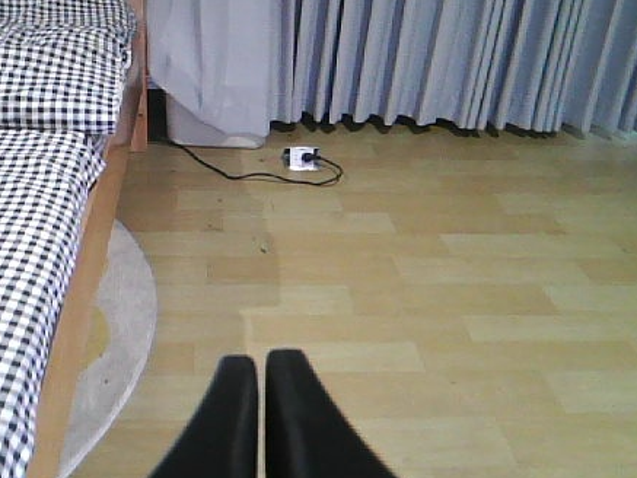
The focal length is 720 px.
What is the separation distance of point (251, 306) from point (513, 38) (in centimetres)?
148.7

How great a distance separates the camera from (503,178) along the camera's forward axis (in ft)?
8.047

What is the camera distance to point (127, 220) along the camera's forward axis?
78.42 inches

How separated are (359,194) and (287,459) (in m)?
2.171

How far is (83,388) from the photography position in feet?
4.587

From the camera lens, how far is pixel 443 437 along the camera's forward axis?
4.641 ft

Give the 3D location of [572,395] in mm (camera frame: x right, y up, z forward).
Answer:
(523, -326, 1560)

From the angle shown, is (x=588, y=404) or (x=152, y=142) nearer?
(x=588, y=404)

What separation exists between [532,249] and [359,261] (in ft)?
1.659

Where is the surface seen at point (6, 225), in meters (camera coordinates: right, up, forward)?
(-0.439, 0.019, 0.981)

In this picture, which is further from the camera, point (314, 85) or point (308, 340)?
point (314, 85)

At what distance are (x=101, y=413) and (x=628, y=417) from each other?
1.050 m

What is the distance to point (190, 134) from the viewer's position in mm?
2414

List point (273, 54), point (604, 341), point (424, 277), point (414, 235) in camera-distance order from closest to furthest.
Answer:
point (604, 341) < point (424, 277) < point (414, 235) < point (273, 54)

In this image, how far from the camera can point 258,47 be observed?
229.1 centimetres

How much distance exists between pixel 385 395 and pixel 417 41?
148.2cm

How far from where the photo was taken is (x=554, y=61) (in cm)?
262.8

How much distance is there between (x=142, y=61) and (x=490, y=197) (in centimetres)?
117.4

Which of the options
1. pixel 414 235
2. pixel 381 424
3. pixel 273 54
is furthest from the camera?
pixel 273 54

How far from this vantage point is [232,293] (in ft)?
5.713

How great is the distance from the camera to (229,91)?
232.4 cm

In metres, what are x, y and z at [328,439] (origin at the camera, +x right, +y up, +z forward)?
(0.001, -0.025, 0.090)
